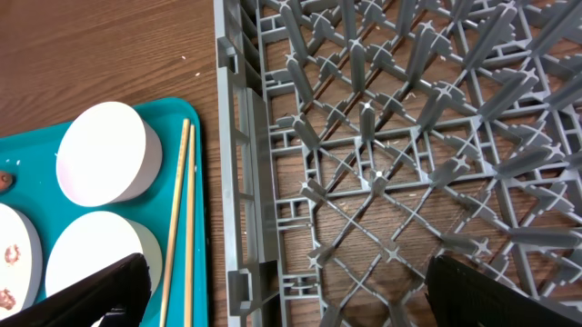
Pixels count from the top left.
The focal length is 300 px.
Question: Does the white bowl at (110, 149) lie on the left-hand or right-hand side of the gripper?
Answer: Left.

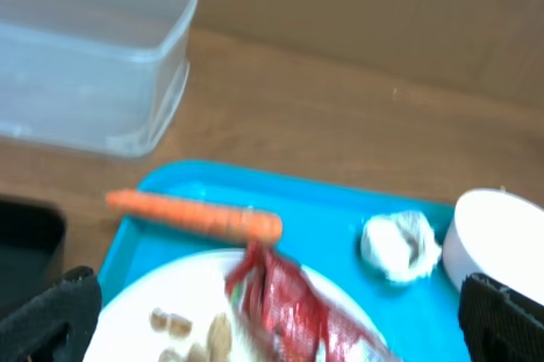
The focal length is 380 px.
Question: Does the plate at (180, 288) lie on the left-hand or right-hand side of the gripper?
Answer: Left.

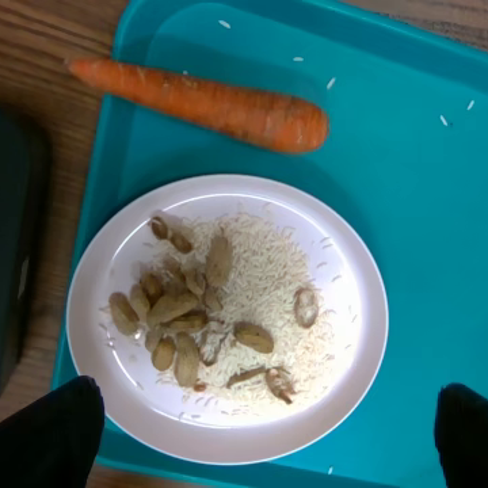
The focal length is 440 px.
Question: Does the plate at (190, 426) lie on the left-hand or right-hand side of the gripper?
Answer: Left.

